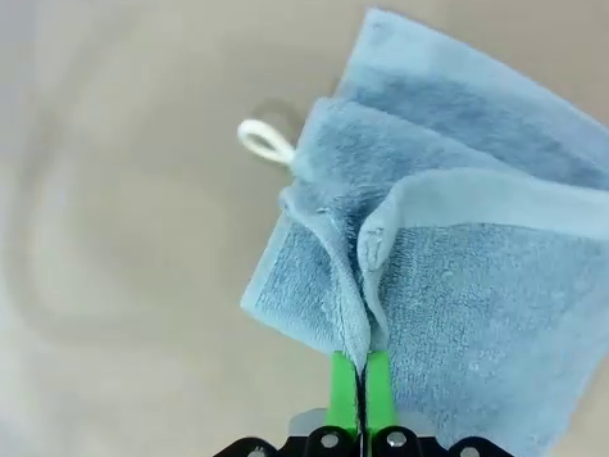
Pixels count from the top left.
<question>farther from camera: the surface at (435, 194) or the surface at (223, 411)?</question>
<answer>the surface at (223, 411)</answer>
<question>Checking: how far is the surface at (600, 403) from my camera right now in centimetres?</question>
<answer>~21.9 cm</answer>
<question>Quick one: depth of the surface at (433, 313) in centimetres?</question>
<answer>~19.8 cm</answer>
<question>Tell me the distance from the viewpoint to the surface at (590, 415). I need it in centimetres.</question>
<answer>~22.2 cm</answer>
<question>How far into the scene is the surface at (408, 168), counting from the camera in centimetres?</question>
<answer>~19.0 cm</answer>
